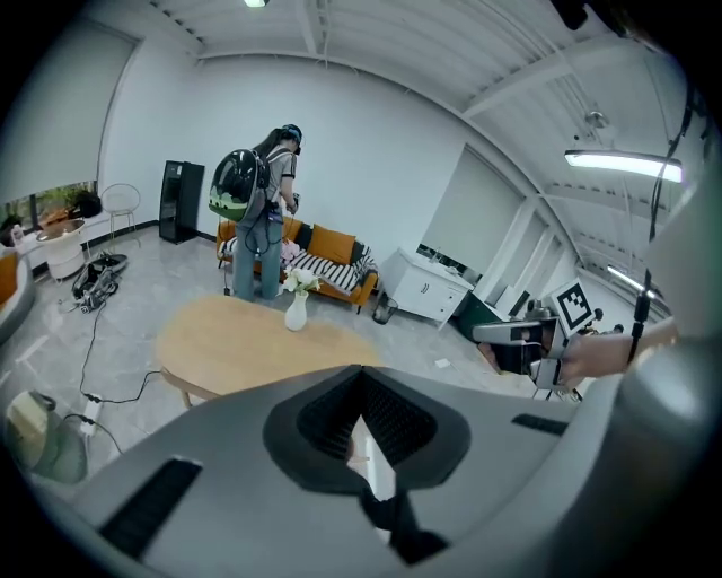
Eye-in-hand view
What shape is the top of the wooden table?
The wooden tabletop is a rounded oval.

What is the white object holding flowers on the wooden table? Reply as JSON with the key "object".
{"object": "vase"}

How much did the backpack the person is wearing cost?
Can't tell from the photo.

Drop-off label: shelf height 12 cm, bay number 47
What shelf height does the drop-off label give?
The label gives a shelf height of 12 cm.

How far back from the lens is the spot at pixel [429, 157] in m? Tell me briefly.
About 1.75 metres.

Does the spot at pixel [472, 321] appear deeper in the image than the table at [225, 346]?
Yes

